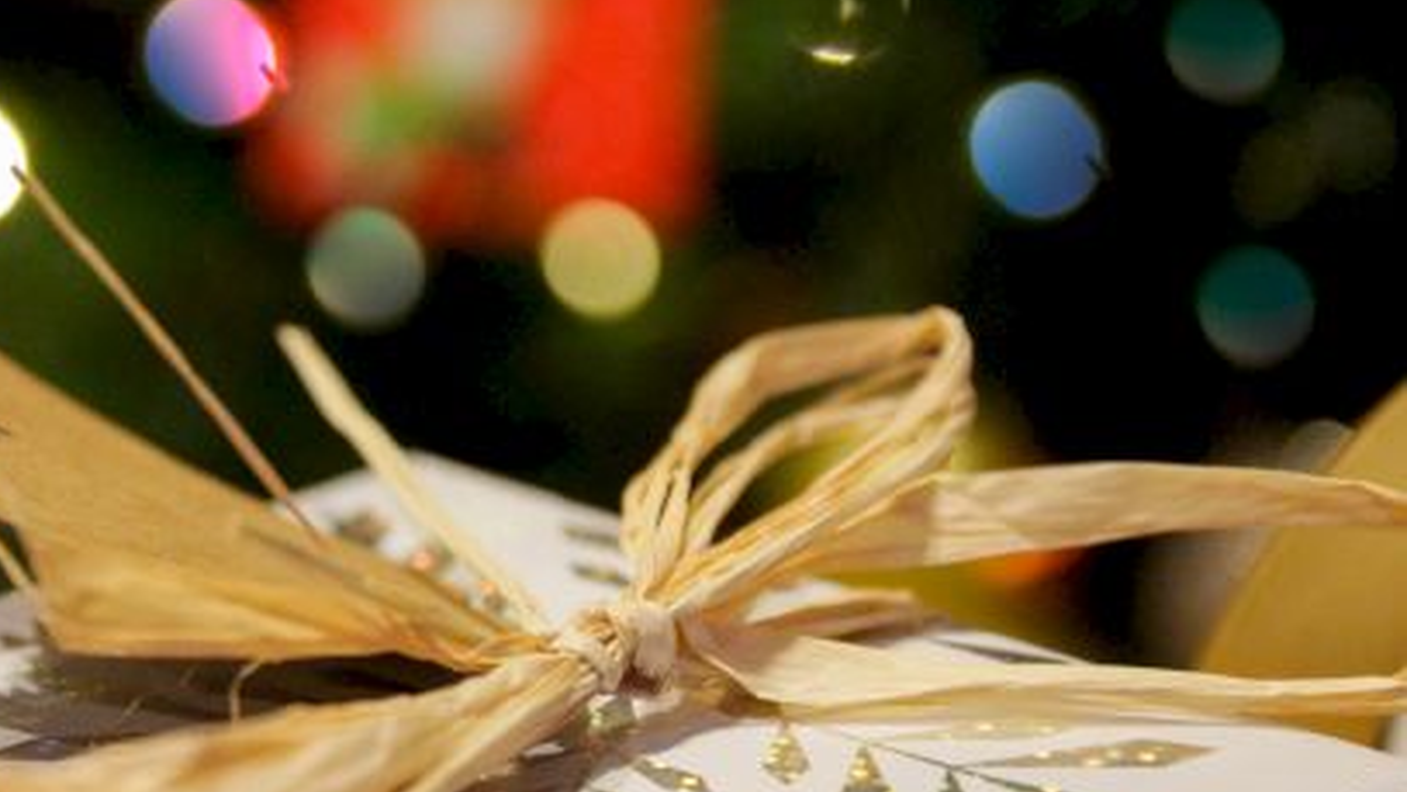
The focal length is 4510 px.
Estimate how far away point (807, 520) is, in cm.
54.9
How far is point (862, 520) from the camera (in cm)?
55.2
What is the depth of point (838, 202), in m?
0.70
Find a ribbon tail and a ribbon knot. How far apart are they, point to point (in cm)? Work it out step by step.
Ribbon tail: pixel (395, 468), depth ≈ 57.0 cm
Ribbon knot: pixel (623, 645), depth ≈ 52.5 cm
Gap in the image plane ≈ 3.5 cm
Depth gap = 57.0 - 52.5 = 4.5 cm
Distance = √(gap in the image plane² + depth gap²) = √(3.5² + 4.5²) = 5.7 cm
